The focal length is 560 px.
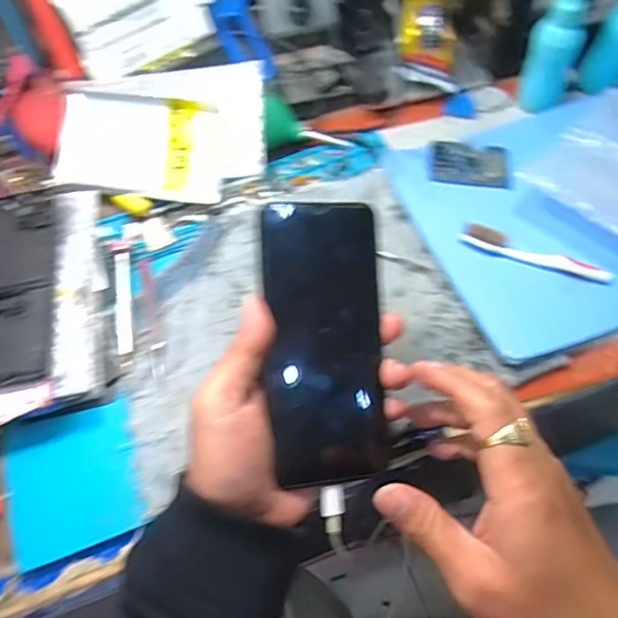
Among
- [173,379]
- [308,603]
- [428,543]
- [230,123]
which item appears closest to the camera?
[428,543]

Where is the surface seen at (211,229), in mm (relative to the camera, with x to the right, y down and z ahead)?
(-78, -64, 454)

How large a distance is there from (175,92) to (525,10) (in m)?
0.306

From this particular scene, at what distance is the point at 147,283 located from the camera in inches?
16.82

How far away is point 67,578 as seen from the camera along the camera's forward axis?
33.9cm

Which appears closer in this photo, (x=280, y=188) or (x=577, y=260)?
(x=577, y=260)

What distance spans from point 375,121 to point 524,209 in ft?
0.539

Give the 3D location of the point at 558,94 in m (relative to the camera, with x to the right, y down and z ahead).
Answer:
(0.220, -0.189, 0.499)

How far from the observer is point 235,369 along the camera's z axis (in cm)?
29.4

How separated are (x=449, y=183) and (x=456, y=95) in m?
0.115

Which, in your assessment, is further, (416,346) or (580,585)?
(416,346)

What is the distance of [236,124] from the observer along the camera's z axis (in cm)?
45.2

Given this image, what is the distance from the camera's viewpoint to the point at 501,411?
0.904 feet

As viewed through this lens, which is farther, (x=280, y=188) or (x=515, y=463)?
(x=280, y=188)

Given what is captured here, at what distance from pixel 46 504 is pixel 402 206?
328 millimetres

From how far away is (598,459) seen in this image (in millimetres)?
577

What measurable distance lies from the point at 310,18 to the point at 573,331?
1.203ft

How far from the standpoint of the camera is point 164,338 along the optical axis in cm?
40.4

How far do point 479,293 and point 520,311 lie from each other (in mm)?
30

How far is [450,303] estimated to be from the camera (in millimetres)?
407

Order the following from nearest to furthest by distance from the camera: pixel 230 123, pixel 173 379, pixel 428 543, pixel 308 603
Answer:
pixel 428 543 → pixel 173 379 → pixel 230 123 → pixel 308 603

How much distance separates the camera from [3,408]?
34.9 cm

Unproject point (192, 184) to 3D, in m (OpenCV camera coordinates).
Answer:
(-0.096, -0.102, 0.464)
